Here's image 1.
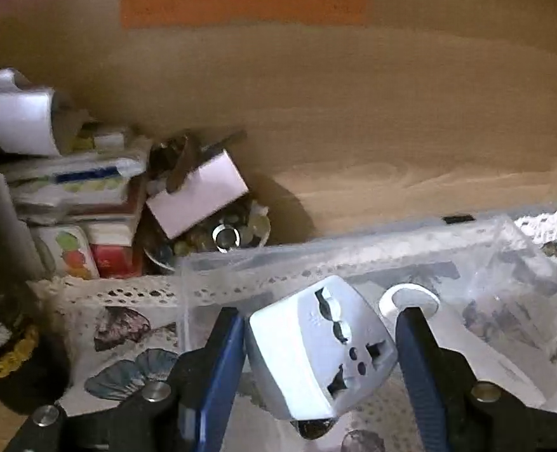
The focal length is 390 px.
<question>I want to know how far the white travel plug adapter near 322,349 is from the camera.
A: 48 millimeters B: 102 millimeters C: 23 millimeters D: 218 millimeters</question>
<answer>B</answer>
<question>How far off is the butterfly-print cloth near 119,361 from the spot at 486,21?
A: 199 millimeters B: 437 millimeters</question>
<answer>B</answer>
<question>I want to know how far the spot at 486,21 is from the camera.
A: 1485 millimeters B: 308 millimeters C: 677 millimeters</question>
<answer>B</answer>
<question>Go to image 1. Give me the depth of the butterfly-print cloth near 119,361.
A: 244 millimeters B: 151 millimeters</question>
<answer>A</answer>
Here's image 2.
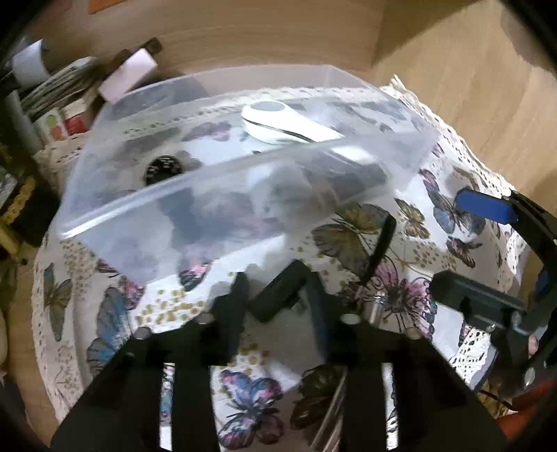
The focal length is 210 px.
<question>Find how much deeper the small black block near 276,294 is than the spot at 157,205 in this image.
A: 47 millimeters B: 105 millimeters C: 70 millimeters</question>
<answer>A</answer>
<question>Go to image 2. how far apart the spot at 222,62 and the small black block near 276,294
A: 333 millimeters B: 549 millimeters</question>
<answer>A</answer>
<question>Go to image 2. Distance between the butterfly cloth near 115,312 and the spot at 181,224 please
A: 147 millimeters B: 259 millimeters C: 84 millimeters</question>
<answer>C</answer>
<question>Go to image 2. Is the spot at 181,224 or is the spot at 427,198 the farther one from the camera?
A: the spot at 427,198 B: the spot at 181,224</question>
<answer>A</answer>
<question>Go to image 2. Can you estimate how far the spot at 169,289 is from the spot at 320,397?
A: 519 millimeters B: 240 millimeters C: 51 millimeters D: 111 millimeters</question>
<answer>D</answer>
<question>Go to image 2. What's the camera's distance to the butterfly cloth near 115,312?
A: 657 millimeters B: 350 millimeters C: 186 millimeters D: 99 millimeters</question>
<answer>D</answer>
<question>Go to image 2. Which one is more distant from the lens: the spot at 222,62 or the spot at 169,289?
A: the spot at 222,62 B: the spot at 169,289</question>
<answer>A</answer>
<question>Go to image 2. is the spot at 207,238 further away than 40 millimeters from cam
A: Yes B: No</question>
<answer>A</answer>
